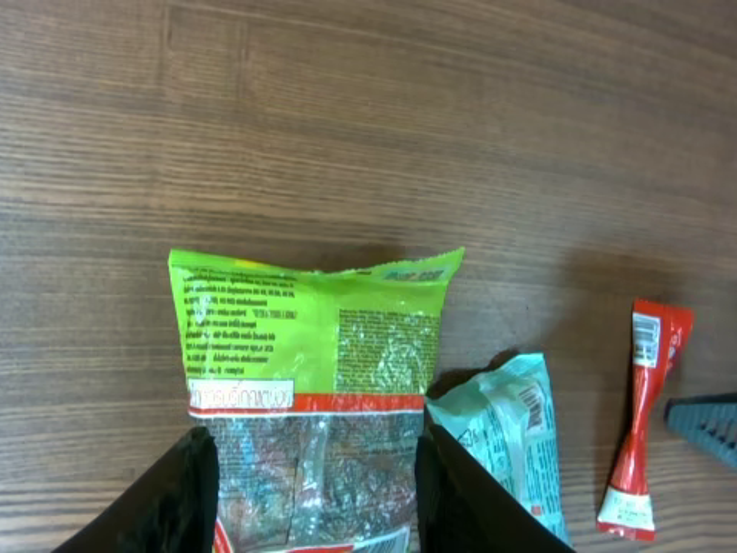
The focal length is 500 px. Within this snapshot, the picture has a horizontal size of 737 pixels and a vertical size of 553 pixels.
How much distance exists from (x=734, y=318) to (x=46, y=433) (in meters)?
0.445

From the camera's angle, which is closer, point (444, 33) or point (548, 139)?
point (444, 33)

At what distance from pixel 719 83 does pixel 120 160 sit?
391 mm

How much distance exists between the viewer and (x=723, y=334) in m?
0.380

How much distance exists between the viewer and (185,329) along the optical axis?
0.207 meters

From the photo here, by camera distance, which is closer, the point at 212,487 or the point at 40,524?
the point at 212,487

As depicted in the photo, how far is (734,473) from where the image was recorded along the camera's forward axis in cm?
39.3

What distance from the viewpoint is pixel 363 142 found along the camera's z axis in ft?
0.858

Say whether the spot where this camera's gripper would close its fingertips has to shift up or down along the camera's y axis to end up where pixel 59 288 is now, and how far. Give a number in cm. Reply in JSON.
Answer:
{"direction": "up", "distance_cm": 2.9}

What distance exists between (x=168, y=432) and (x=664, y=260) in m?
0.329

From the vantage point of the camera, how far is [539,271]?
312 mm

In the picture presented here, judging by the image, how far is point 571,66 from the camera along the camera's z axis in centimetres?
31.4

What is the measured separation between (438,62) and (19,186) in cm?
21.8

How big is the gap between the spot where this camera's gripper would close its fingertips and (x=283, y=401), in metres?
0.125

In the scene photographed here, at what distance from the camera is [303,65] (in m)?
0.247

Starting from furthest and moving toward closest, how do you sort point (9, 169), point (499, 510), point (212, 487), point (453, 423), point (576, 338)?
point (576, 338)
point (453, 423)
point (9, 169)
point (212, 487)
point (499, 510)

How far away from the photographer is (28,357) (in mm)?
203

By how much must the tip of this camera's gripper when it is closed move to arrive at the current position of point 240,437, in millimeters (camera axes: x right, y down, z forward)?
(-44, 34, 112)

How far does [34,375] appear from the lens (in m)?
0.205

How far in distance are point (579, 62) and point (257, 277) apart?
0.242 meters

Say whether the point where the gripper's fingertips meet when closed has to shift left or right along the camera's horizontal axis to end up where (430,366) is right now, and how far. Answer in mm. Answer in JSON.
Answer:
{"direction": "right", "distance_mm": 41}

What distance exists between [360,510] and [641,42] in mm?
332

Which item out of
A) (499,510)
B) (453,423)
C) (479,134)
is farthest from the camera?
(479,134)

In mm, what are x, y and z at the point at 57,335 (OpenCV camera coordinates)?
(-138, 26, 208)

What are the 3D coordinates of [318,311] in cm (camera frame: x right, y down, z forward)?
(-2.3, 1.6, 22.6)

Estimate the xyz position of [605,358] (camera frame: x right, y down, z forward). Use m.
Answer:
(0.152, 0.053, 0.337)

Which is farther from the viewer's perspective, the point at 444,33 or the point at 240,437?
the point at 444,33
